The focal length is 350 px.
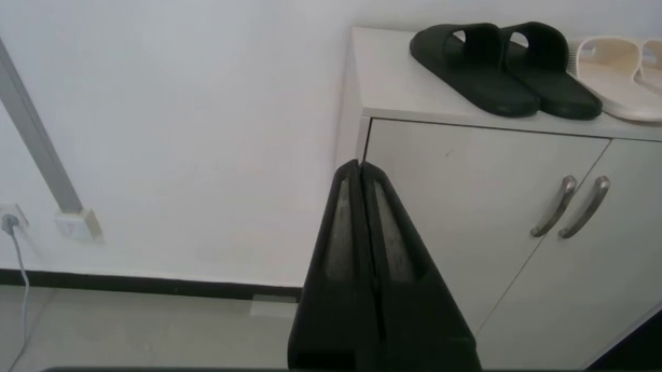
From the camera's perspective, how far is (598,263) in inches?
20.81

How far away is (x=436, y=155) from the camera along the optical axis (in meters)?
0.394

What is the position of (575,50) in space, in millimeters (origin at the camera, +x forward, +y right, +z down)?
(459, 325, -181)

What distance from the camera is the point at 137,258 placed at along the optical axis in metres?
0.973

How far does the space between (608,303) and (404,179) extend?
1.584 feet

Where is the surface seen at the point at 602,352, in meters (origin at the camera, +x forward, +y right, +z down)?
(0.692, 0.547, 0.335)

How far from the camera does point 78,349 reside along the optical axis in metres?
0.932

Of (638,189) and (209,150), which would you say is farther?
(209,150)

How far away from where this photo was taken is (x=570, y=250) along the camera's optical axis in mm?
509

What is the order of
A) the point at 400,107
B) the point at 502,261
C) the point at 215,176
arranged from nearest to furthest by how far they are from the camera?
the point at 400,107, the point at 502,261, the point at 215,176

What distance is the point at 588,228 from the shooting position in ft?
1.569

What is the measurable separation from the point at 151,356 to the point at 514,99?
1.053 metres

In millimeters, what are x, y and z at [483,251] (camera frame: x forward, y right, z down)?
(505, 222, 96)

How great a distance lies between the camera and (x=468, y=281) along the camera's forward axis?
21.78 inches

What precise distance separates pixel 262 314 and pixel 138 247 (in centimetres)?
40.1

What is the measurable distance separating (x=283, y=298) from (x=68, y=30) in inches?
33.06

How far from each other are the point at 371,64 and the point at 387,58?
4.0 cm

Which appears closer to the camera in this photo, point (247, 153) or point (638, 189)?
point (638, 189)

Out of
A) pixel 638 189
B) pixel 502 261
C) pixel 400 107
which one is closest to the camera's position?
pixel 400 107

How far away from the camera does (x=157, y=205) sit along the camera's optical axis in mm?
855

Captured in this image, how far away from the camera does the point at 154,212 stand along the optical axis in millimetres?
870

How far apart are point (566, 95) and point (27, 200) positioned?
111.3 centimetres

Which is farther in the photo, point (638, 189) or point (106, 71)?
point (106, 71)
